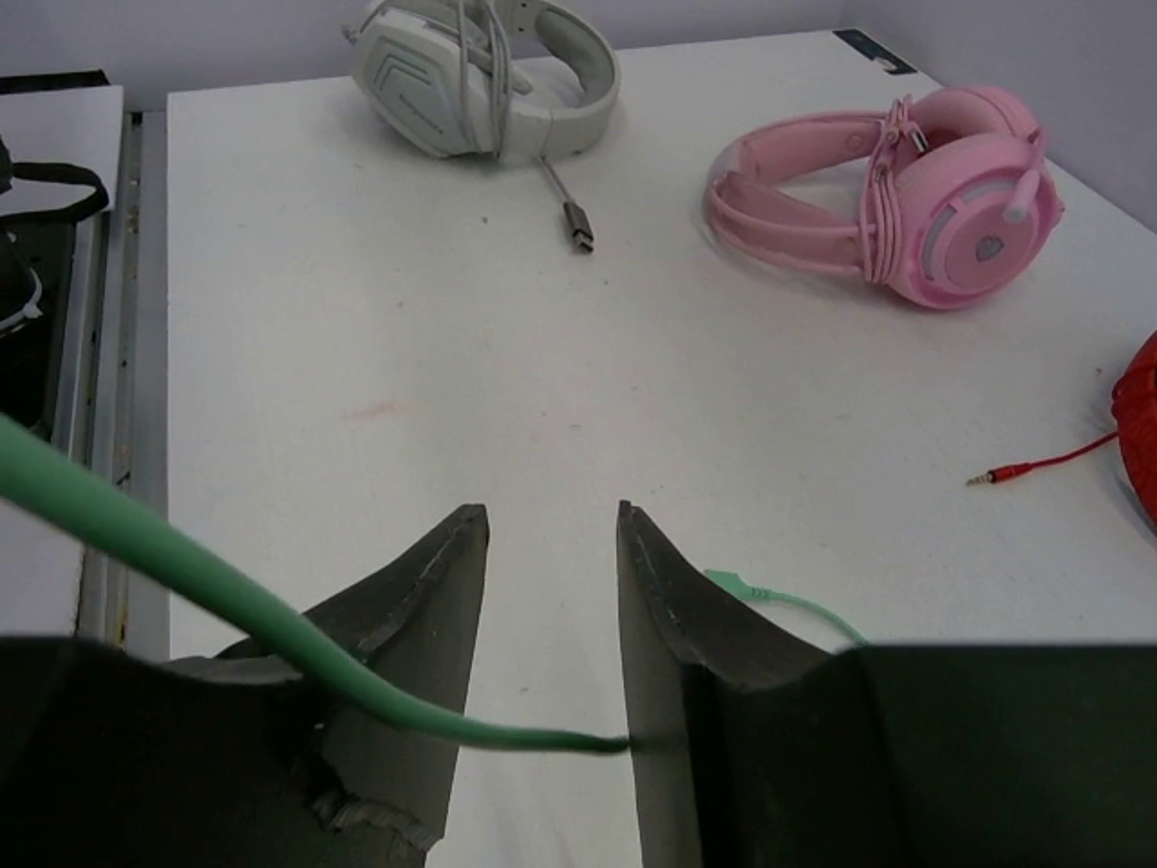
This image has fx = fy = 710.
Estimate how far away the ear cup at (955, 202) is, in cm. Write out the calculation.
Physical size ≈ 9.4 cm
Edge pixels: (930, 152), (998, 288)
Apparent size = sqrt((998 - 930)^2 + (288 - 152)^2) = 152 px
Distance from the camera = focal length * physical size / apparent size = 710 * 9.4 / 152 = 43.9 cm
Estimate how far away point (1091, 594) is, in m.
0.333
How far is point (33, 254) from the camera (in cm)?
44.0
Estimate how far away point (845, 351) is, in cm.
43.2
